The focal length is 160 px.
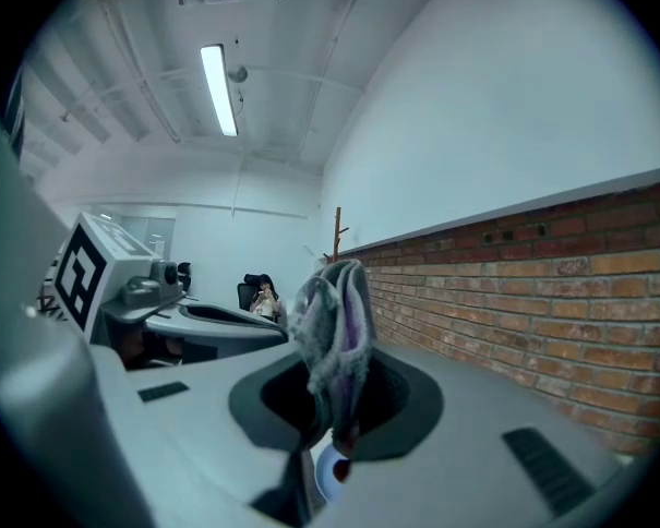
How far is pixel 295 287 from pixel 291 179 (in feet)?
6.281

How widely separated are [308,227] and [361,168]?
1.690 metres

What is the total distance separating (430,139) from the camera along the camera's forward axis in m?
0.527

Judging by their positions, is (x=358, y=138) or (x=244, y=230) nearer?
(x=358, y=138)

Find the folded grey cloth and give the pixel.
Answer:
(333, 316)

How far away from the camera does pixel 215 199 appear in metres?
2.346

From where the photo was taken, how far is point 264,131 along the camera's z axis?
2.021 m

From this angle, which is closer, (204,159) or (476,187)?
(476,187)

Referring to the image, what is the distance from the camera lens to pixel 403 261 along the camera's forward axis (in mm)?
938

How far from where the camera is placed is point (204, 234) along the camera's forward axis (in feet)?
7.528

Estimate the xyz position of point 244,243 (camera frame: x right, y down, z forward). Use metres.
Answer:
(-1.378, -0.316, 2.485)

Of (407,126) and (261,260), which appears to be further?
(261,260)

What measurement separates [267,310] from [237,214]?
1.637 m

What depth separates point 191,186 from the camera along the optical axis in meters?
2.205

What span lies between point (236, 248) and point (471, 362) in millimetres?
2925

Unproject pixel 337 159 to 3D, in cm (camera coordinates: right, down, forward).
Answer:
(9.2, -138.9, 194.7)

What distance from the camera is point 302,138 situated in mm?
2143

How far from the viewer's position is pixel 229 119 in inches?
54.90
